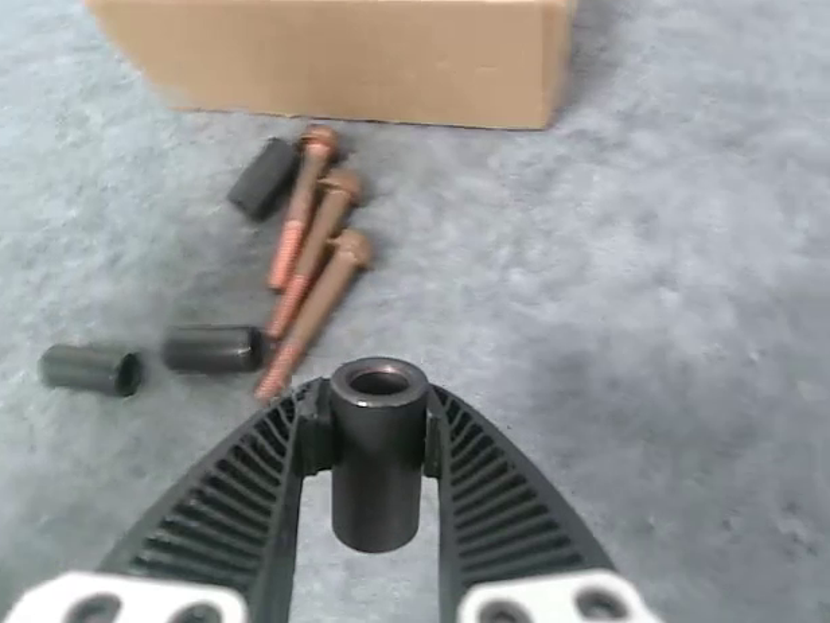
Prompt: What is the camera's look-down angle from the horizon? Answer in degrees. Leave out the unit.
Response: 66

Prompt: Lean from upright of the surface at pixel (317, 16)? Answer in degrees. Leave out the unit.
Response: 1

